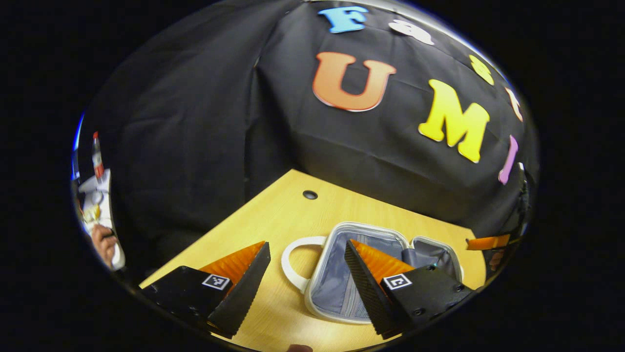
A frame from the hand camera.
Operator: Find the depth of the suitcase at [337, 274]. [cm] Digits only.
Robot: 21.5
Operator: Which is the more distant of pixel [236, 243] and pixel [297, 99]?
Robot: pixel [297, 99]
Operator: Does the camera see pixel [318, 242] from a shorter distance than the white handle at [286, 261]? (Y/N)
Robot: N
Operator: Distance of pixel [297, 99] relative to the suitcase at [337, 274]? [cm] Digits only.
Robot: 59.5
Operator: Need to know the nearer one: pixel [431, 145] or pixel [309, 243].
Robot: pixel [309, 243]
